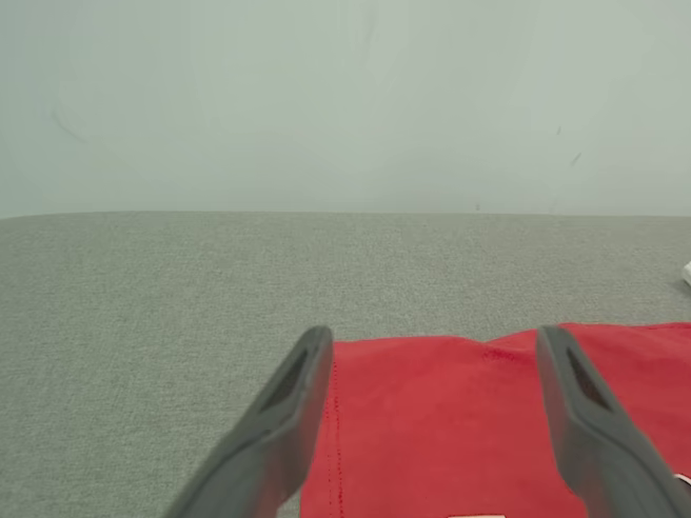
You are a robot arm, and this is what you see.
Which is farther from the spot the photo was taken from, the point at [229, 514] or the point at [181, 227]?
point at [181, 227]
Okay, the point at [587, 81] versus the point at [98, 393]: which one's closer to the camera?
point at [98, 393]
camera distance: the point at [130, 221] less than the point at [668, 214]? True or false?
true
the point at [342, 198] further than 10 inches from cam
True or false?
true
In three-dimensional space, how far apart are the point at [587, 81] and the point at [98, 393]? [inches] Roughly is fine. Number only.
22
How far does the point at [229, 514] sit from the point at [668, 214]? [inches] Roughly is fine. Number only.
30
